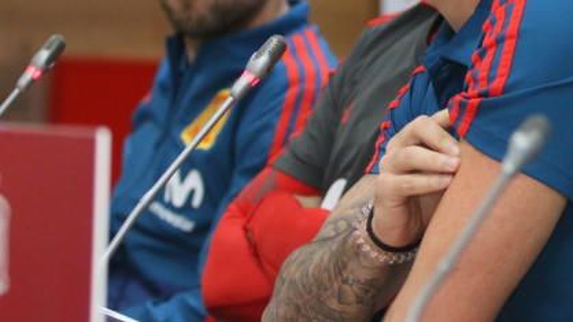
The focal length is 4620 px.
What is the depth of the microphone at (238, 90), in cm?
393.4
